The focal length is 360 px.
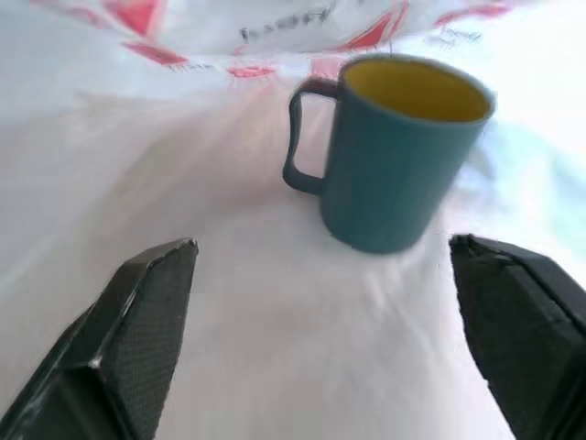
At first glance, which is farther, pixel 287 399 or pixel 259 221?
pixel 259 221

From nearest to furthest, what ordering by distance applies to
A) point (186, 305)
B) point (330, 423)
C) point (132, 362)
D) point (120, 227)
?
1. point (132, 362)
2. point (186, 305)
3. point (330, 423)
4. point (120, 227)

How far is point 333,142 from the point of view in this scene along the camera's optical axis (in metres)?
0.18

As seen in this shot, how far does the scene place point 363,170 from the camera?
0.17 m

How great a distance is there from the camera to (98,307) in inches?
2.54

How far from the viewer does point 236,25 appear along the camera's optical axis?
0.38m

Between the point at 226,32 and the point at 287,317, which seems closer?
the point at 287,317

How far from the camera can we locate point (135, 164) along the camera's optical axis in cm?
21.9

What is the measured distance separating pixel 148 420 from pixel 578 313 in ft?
0.26

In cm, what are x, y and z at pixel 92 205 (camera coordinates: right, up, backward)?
(-10.7, 0.7, -19.5)

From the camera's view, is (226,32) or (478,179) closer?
(478,179)

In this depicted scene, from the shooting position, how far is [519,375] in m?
0.07

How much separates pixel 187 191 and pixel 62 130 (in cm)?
10.1

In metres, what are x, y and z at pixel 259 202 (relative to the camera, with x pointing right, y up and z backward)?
(-0.017, 0.010, -0.211)

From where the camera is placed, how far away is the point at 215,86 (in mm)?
287

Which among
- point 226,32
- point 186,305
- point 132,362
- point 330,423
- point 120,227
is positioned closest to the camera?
point 132,362

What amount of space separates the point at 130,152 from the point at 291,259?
0.12 m

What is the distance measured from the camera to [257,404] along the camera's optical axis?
0.439ft

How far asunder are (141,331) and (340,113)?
141 mm

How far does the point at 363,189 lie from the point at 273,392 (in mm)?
100

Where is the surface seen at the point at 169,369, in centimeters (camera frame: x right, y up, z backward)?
(-2.6, -3.3, -8.0)

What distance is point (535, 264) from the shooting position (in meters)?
0.07

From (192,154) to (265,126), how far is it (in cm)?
5.7
